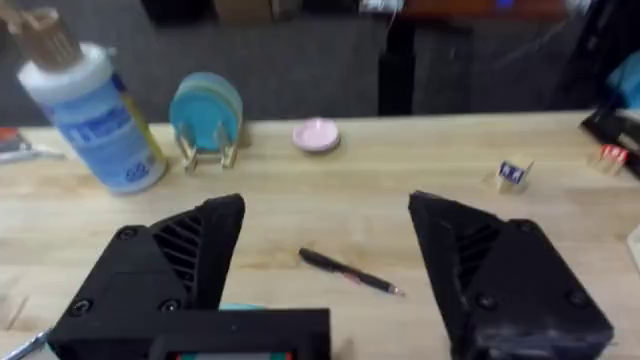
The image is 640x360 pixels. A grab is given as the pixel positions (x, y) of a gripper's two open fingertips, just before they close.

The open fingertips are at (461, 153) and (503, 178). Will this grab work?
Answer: No

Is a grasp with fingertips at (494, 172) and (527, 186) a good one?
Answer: Yes

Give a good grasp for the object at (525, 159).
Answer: [[491, 163], [536, 191]]

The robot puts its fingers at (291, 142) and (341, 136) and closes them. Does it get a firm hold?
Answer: Yes

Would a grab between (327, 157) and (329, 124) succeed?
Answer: Yes

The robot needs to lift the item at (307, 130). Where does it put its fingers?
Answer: [[291, 144], [342, 137]]

